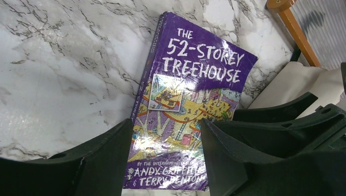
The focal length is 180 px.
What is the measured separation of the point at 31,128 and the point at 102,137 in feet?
0.36

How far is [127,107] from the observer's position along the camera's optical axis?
200mm

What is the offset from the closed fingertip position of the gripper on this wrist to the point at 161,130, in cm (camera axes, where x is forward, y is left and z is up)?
(5.2, 0.7, -1.6)

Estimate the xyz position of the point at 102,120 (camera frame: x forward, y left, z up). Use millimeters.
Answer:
(189, 78, -23)

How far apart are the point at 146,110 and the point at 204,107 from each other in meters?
0.07

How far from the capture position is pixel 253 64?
23.2 cm

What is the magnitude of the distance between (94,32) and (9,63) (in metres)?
0.07

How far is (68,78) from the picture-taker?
16.6cm

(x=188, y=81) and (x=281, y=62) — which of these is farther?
(x=281, y=62)

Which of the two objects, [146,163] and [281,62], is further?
[281,62]

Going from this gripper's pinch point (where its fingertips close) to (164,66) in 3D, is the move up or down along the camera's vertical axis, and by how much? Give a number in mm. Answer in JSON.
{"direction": "up", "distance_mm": 54}

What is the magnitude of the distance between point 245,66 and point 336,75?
19.6 centimetres

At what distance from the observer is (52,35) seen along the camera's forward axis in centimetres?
15.3

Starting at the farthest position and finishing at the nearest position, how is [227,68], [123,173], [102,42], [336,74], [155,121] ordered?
[336,74] → [227,68] → [155,121] → [102,42] → [123,173]

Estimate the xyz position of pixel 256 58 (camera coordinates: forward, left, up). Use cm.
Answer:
(22.6, -10.5, 5.3)

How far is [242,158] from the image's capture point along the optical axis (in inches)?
2.59

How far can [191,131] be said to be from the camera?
22.0 cm

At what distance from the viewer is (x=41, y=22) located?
0.487 ft

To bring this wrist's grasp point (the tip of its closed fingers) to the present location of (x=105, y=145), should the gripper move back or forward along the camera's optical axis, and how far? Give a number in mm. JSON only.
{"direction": "back", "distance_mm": 61}

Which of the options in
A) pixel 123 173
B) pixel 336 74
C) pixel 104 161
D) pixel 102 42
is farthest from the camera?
pixel 336 74

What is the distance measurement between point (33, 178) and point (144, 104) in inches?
5.54

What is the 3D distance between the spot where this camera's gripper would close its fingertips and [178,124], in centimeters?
6.3

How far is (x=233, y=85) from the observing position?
0.23 m

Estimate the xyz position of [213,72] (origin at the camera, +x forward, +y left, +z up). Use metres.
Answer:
(0.216, -0.048, 0.034)

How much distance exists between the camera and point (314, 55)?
340 millimetres

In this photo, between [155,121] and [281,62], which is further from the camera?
[281,62]

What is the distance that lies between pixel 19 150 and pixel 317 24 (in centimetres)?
51.7
